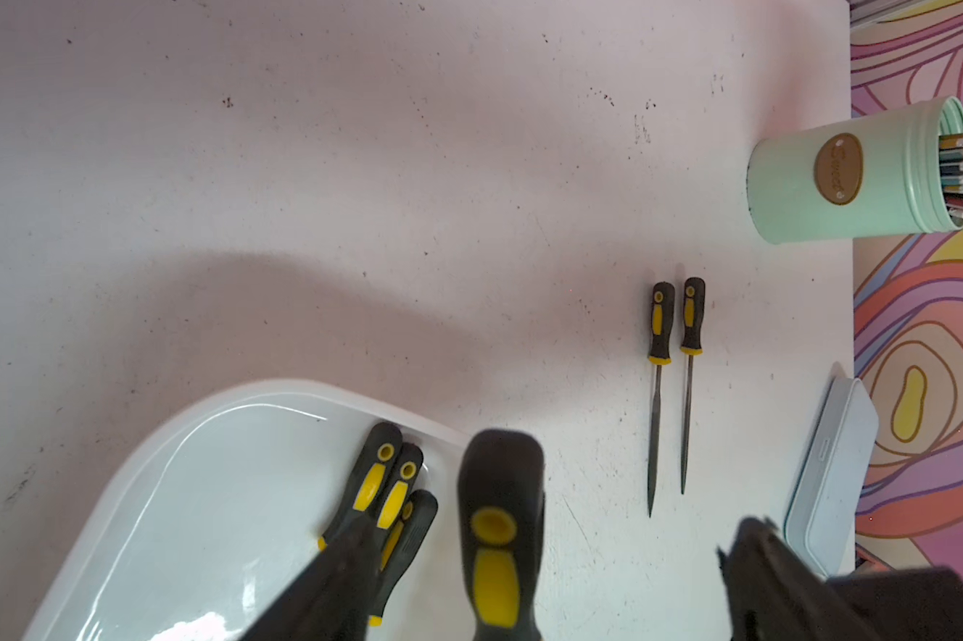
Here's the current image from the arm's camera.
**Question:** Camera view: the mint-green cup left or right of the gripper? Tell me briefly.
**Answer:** The mint-green cup is positioned to the gripper's right.

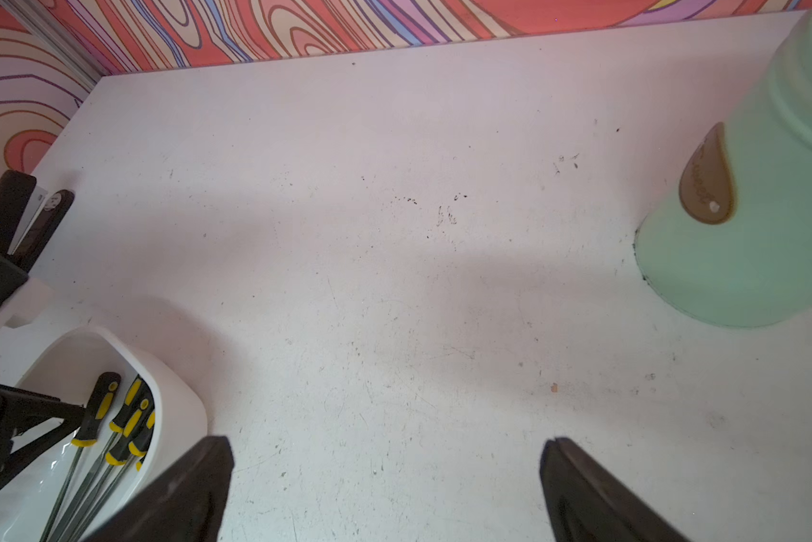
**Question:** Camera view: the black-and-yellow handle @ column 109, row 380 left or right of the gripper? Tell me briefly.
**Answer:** The black-and-yellow handle @ column 109, row 380 is positioned to the gripper's left.

